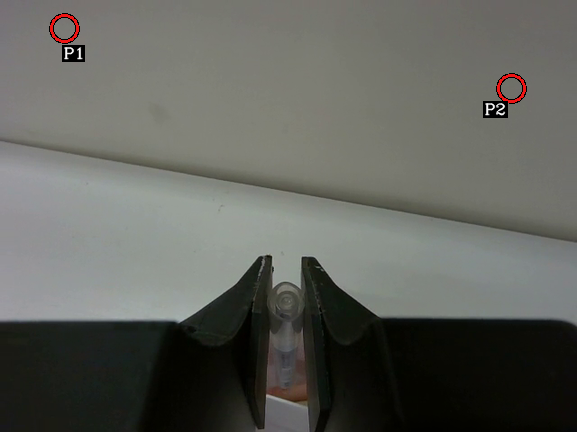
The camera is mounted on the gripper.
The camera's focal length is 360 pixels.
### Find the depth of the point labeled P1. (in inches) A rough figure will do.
14

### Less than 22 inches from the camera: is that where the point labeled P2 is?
Yes

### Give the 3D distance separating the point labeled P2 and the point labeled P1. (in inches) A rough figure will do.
17

